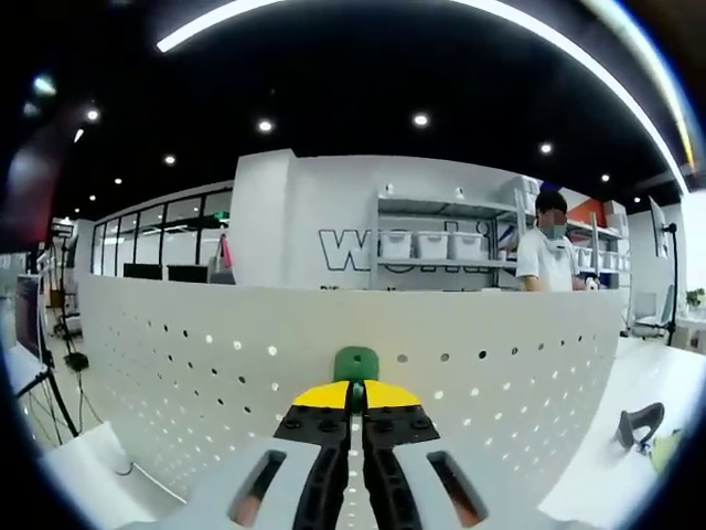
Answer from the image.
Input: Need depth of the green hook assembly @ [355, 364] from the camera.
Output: Around 122 mm
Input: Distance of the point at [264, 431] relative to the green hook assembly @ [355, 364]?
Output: Around 94 mm
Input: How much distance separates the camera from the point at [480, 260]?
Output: Around 1952 mm
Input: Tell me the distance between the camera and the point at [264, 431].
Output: Around 132 mm
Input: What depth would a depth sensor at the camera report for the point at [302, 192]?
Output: Around 2600 mm
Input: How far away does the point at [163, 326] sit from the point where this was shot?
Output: Around 138 mm
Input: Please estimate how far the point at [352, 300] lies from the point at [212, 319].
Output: Around 97 mm
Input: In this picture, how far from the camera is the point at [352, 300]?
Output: Around 128 mm
